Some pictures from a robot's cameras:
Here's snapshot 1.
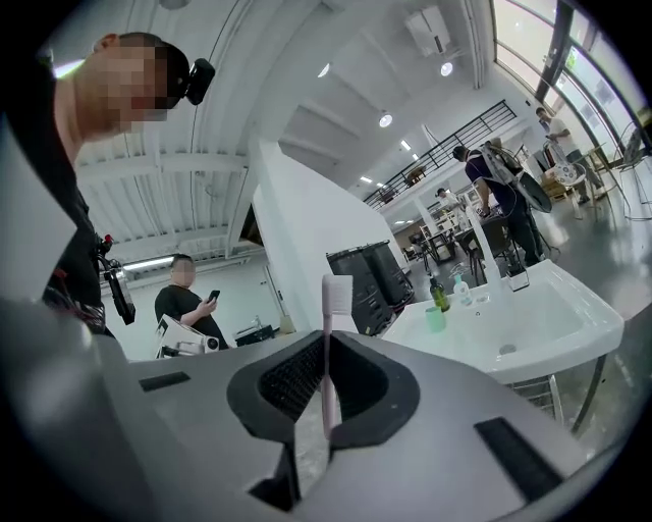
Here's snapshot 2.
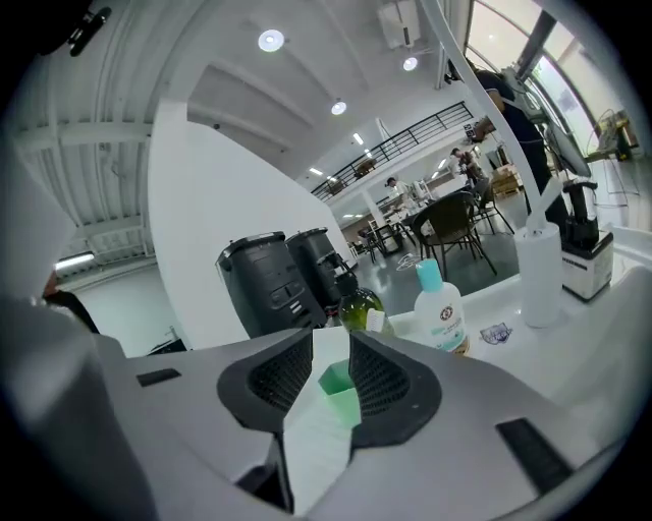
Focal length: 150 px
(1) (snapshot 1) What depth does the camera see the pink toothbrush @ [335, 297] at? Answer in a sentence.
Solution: That's 0.1 metres.
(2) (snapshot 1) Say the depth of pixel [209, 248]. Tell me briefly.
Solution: About 3.1 metres from the camera.
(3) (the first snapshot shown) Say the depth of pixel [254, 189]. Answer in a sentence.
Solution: Its depth is about 1.9 metres.
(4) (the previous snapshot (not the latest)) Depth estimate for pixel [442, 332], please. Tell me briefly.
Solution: Close to 0.5 metres.
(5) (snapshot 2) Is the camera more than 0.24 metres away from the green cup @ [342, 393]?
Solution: no
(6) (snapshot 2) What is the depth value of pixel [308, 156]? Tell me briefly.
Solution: Approximately 5.2 metres.
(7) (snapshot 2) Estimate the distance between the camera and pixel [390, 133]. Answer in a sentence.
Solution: The camera is 4.2 metres from pixel [390, 133].
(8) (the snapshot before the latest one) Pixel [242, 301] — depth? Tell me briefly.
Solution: Roughly 3.5 metres.
